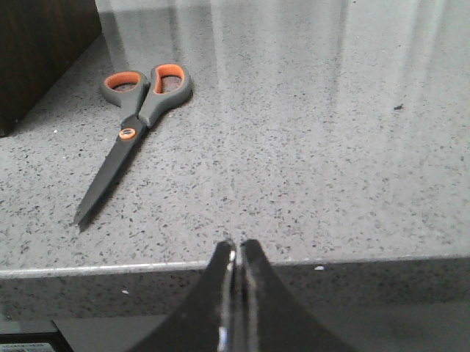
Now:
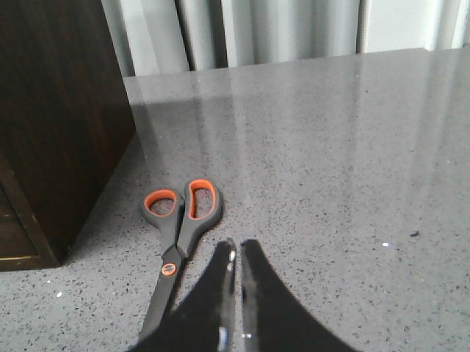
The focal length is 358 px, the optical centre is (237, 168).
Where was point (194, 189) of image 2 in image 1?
[161, 75]
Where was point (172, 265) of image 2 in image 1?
[132, 130]
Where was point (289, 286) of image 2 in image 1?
[260, 149]
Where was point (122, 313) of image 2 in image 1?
[72, 173]
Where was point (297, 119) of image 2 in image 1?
[279, 22]
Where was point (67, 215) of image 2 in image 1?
[13, 82]
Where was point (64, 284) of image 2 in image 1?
[8, 151]
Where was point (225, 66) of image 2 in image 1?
out of view
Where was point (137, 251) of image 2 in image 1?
[94, 125]
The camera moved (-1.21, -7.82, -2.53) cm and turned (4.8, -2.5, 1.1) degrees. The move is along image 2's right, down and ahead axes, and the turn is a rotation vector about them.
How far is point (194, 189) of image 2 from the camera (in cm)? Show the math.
Match in image 1: (161, 75)
Lens distortion: small
With the camera's turn undone = (161, 75) rotated by (-4.8, 2.5, -1.1) degrees = (177, 108)
Shift in y = 108 − 189 = -81 px
Pixels from centre = 108 − 168 = -60 px
Depth = (focal length × move down − pixels from centre × move ahead) ÷ shift = (358 × (-7.82) − (-60) × (-2.53)) ÷ (-81) = (-2799.56 − 151.8) ÷ (-81) = -2951.36 ÷ (-81) = 36.4 cm
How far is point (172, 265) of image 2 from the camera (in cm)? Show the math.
Match in image 1: (132, 130)
Lens distortion: small
With the camera's turn undone = (132, 130) rotated by (-4.8, 2.5, -1.1) degrees = (149, 162)
Shift in y = 162 − 265 = -103 px
Pixels from centre = 162 − 168 = -6 px
Depth = (focal length × move down − pixels from centre × move ahead) ÷ shift = (358 × (-7.82) − (-6) × (-2.53)) ÷ (-103) = (-2799.56 − 15.18) ÷ (-103) = -2814.74 ÷ (-103) = 27.3 cm
